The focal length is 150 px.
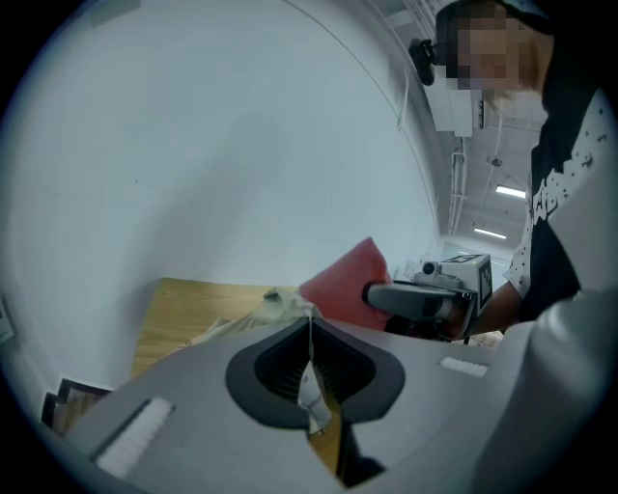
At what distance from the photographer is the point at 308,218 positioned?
23.36 inches

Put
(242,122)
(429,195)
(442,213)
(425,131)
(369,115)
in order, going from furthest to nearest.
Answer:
(442,213) > (429,195) > (425,131) > (369,115) > (242,122)

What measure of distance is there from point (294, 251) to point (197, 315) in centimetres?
40.5

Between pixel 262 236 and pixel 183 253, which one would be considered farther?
pixel 262 236

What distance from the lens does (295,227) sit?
0.566 m

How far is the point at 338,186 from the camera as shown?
65.1cm

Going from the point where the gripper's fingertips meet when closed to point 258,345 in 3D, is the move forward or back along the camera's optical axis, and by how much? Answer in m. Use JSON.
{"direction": "back", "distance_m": 0.044}

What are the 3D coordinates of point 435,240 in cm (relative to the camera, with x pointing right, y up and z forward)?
(354.6, 13.1, 337.6)

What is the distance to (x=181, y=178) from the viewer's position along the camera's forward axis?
29.4 centimetres

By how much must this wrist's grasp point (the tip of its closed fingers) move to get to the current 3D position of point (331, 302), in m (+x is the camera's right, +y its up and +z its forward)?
(0.013, -0.003, 0.027)

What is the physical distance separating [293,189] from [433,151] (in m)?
2.763

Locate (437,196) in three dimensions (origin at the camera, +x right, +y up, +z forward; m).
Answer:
(2.691, 1.041, 2.414)

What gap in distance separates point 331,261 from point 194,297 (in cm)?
60.8

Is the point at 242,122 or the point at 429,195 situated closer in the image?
the point at 242,122

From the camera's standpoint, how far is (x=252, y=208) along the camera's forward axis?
17.60 inches

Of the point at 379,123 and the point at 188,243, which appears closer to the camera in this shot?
the point at 188,243

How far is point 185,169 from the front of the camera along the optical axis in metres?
0.295

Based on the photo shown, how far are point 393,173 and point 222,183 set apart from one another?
1142 mm

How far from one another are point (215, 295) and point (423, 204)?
2.375m

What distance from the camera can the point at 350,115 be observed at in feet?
1.920

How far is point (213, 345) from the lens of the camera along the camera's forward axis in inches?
2.39

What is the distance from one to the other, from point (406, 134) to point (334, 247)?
4.339 ft

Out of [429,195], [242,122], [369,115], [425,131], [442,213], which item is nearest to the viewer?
[242,122]

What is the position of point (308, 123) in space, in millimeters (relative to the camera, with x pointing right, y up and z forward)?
(-9, 487, 476)

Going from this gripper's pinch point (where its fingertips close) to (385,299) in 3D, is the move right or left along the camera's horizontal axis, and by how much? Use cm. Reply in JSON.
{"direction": "right", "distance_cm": 5.8}

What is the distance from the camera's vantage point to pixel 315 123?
1.621 ft

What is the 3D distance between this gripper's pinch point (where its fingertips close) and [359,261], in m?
0.057
